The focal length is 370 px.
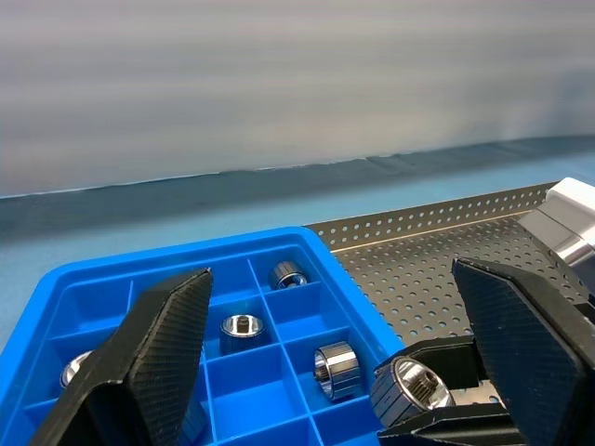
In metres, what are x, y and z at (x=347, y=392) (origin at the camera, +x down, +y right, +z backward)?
(0.111, 0.033, -0.241)

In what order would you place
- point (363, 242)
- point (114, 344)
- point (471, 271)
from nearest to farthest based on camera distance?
point (114, 344) < point (471, 271) < point (363, 242)

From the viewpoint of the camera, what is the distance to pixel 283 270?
1.132ft

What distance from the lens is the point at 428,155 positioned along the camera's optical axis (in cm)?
78.1

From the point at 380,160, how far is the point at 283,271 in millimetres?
481

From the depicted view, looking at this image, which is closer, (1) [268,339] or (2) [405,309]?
(1) [268,339]

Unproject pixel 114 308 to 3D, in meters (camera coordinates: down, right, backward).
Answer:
(0.075, -0.165, -0.329)

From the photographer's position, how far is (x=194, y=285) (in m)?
0.09

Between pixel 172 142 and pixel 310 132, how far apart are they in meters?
0.26

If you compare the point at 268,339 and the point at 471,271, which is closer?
the point at 471,271

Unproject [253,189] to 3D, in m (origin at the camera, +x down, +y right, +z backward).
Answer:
(-0.061, -0.073, -0.621)

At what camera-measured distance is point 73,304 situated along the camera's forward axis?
310 millimetres

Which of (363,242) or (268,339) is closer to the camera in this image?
(268,339)

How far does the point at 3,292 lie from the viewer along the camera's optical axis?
38.2 centimetres

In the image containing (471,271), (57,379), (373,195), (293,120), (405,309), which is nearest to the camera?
(471,271)

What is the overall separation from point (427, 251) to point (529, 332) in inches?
15.47

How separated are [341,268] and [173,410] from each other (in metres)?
0.24

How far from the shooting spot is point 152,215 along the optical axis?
0.54m

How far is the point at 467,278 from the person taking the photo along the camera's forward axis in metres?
0.10

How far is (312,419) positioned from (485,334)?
0.503 ft

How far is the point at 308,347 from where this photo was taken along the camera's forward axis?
0.26m

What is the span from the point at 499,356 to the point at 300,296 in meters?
0.24

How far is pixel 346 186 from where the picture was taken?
0.63 meters
